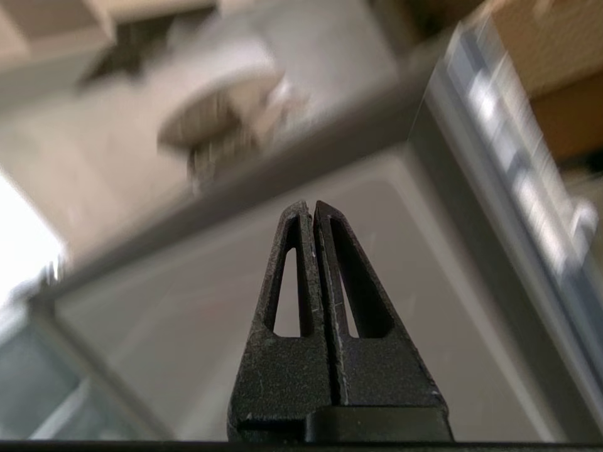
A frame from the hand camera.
> In terms of depth, which comes first from the camera: pixel (599, 56) or pixel (117, 113)? Format: JSON
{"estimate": "pixel (599, 56)"}
> i need the depth for pixel (135, 165)
In feet, please. Format: JSON
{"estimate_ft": 4.6}
> Pixel (10, 319): more than 2.9 feet from the lens or not? Format: JSON
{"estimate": false}
> Check which of pixel (188, 81) and pixel (68, 96) is farther from the camera. Format: JSON
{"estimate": "pixel (188, 81)"}
